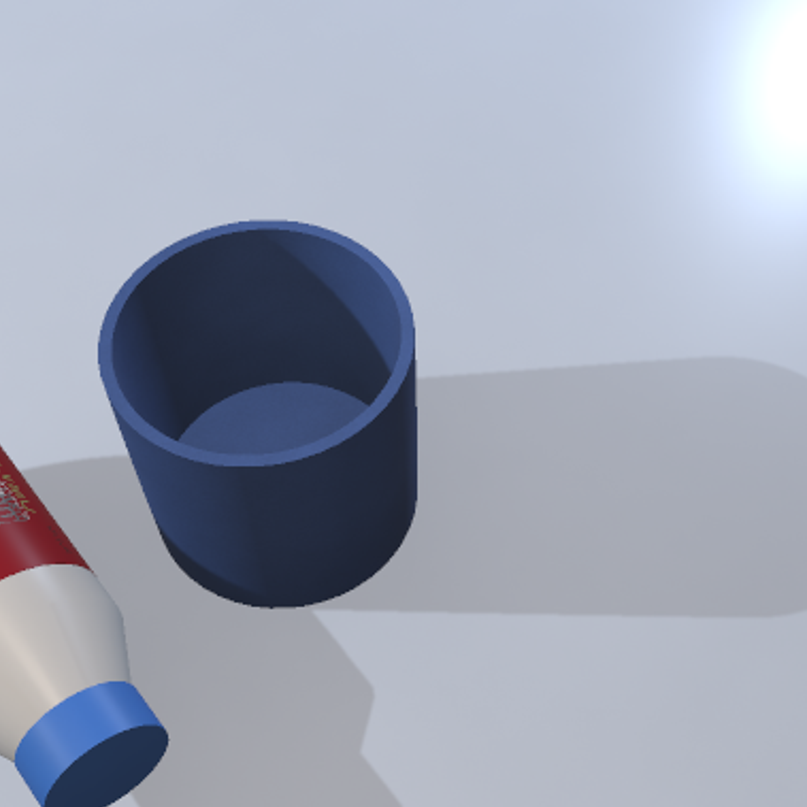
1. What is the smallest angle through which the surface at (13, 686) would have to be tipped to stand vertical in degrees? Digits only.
58
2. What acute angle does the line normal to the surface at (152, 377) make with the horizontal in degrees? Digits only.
1
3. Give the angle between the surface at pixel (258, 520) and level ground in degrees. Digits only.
89
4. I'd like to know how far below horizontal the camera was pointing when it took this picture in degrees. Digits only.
54
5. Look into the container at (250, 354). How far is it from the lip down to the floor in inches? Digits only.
2
